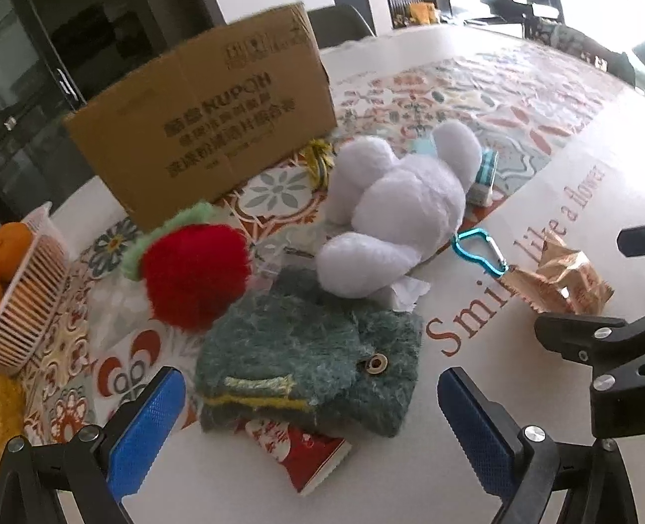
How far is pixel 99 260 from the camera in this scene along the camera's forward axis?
293 mm

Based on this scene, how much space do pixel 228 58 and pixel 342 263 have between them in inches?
7.89

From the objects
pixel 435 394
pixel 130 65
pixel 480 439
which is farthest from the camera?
pixel 130 65

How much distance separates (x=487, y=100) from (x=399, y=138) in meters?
0.166

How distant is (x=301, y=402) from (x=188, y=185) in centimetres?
22.0

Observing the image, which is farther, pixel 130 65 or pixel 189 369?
pixel 130 65

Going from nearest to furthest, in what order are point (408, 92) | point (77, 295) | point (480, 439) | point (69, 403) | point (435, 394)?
point (480, 439), point (435, 394), point (69, 403), point (77, 295), point (408, 92)

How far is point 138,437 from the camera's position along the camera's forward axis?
67 millimetres

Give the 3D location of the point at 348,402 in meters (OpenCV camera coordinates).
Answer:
(0.012, 0.062, 0.126)

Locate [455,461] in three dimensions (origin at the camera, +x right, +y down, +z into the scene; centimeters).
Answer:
(6.7, 9.6, 11.6)

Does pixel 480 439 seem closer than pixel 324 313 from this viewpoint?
Yes

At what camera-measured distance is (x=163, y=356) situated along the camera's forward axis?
193 mm

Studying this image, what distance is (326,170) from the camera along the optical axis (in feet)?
0.834

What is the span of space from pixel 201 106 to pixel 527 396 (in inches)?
12.07

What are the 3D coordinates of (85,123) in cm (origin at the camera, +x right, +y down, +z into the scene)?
(-17.8, -11.1, 16.4)

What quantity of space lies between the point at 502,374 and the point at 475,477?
5.7 centimetres

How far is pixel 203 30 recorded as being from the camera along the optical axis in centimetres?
113.4

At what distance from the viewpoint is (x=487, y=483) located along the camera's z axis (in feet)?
0.202

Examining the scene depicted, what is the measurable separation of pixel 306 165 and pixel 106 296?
0.241 metres

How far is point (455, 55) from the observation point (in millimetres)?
460

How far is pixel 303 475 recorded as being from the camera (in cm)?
11.7

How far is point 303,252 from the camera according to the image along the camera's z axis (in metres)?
0.208

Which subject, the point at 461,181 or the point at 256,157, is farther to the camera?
the point at 256,157
